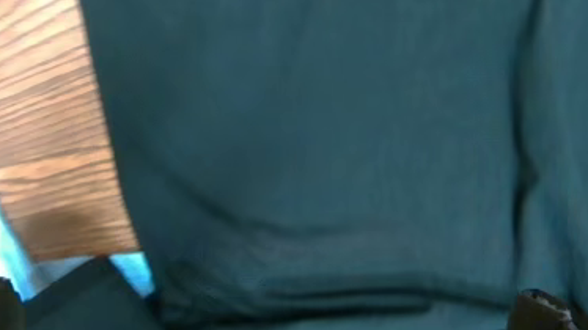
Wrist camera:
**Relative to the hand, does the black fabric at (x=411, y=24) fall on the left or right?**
right

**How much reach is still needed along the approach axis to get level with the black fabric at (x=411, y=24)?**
roughly 276 millimeters

